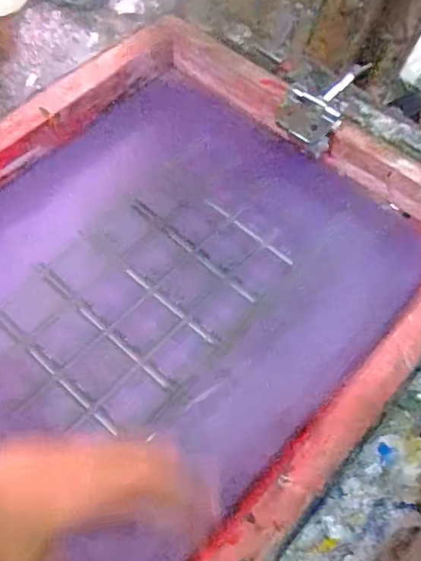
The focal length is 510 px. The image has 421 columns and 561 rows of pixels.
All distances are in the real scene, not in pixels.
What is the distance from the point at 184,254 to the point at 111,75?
0.759 ft

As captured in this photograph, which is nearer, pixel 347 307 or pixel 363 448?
pixel 363 448

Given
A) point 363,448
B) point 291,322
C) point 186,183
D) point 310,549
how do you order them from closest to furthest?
point 310,549, point 363,448, point 291,322, point 186,183

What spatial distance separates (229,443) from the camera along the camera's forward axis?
0.429 m

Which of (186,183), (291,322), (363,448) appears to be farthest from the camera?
(186,183)

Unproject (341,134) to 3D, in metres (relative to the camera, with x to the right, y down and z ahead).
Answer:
(0.129, -0.148, 0.590)

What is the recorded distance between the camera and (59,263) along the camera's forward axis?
1.624 ft

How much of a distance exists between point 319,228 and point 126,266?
207 mm

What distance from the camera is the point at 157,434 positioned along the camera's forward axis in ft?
1.390

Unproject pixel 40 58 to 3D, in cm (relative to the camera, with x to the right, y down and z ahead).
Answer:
(-22.2, -27.5, 64.5)

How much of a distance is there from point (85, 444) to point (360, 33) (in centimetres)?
63.0

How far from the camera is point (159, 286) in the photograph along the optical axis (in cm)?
50.3

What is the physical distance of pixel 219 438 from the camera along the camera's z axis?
430 millimetres

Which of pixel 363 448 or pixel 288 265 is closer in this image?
pixel 363 448

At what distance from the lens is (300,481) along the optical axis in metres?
0.392

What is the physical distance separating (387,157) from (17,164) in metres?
0.387

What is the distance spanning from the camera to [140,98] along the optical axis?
0.607 m

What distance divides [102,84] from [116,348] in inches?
12.39

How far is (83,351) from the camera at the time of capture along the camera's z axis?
454 millimetres

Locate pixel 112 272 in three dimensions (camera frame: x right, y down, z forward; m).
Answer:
(-0.103, -0.004, 0.500)

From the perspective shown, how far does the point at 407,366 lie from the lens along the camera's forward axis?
0.453 m

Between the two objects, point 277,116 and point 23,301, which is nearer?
point 23,301

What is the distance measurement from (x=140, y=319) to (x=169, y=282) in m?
0.051
